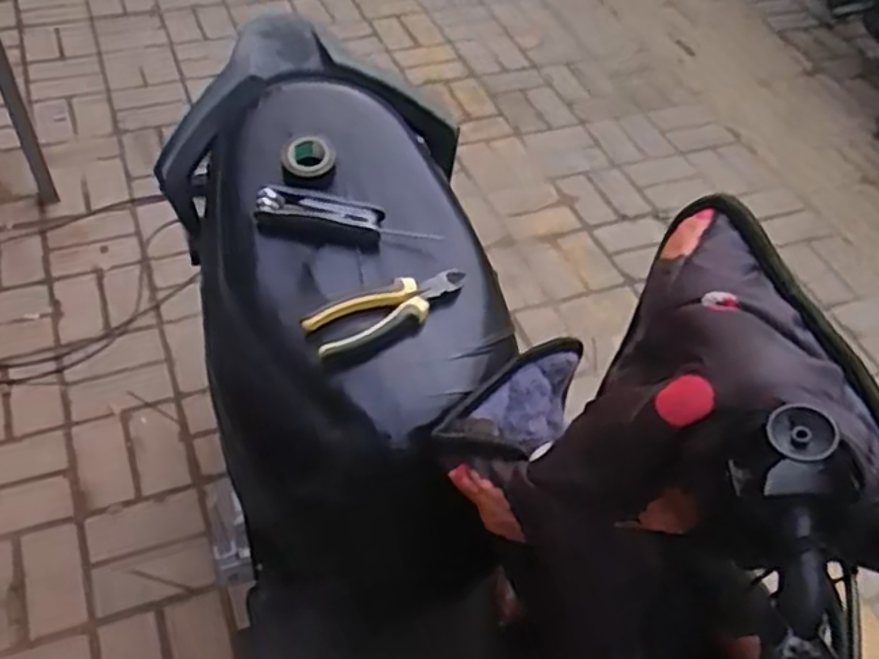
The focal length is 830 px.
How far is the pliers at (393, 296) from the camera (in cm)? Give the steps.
Opposite edges: (307, 333), (465, 274)
Real size across the line of sight ≈ 15.0 cm
Apparent size = √((465 − 307)² + (333 − 274)²) = 169 px
Depth = focal length × real size / apparent size = 830 × 15.0 / 169 = 73.7 cm
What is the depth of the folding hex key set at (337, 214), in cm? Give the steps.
Opposite edges: (255, 209), (443, 237)
Real size across the line of sight ≈ 17.3 cm
Apparent size = √((443 − 255)² + (237 − 209)²) = 190 px
Depth = focal length × real size / apparent size = 830 × 17.3 / 190 = 75.6 cm
